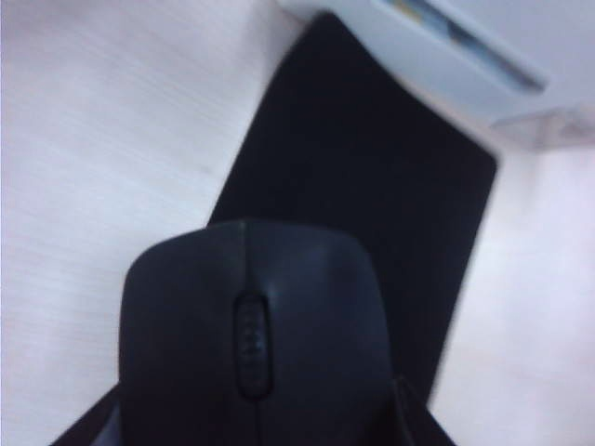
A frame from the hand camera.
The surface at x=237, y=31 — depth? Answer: 219 millimetres, roughly.
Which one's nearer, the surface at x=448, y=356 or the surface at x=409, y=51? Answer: That would be the surface at x=409, y=51.
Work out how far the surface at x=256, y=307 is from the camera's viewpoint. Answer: That's 77 millimetres.
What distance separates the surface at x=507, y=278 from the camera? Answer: 315 millimetres.
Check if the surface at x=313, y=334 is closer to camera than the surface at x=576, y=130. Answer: Yes
